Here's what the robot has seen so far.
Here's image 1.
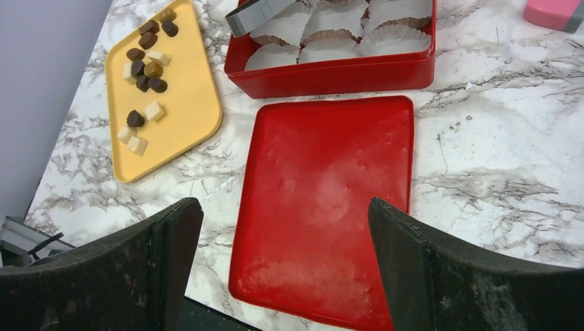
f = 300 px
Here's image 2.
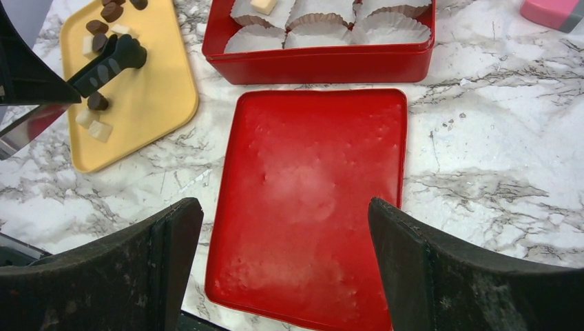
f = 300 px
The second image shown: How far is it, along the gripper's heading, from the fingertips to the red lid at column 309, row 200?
101 millimeters

